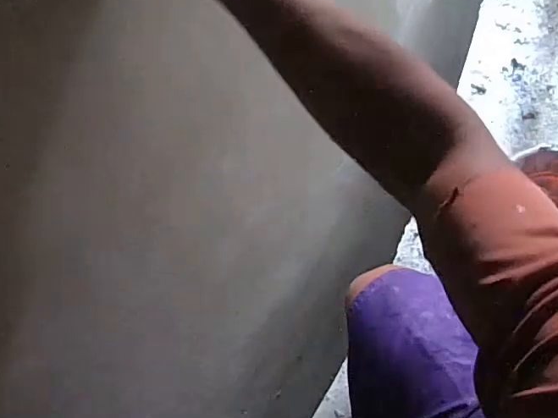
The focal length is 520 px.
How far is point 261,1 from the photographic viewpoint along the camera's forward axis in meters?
0.360

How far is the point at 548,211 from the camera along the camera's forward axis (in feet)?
0.896

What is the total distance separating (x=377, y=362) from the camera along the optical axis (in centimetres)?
62.1

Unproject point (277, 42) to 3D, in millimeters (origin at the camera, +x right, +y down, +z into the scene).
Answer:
(1, -124, 377)

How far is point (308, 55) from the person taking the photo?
1.222 ft

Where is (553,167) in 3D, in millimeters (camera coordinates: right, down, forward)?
(443, -53, 750)

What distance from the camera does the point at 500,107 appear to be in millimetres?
964

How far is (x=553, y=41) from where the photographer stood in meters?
0.970

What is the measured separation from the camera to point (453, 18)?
1329 mm

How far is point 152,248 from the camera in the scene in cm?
61.0

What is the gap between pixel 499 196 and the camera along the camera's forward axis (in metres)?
0.280
